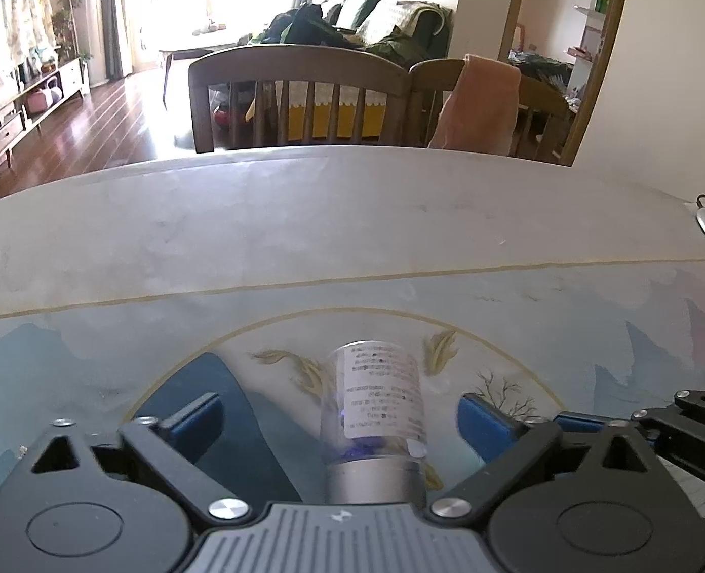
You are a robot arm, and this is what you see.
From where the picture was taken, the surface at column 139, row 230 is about 24.0 cm away.
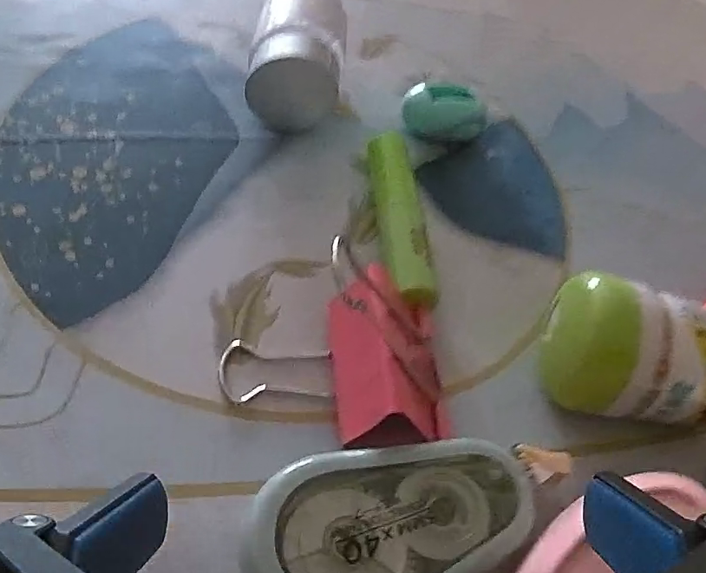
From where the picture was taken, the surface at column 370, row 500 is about 15.9 cm away.
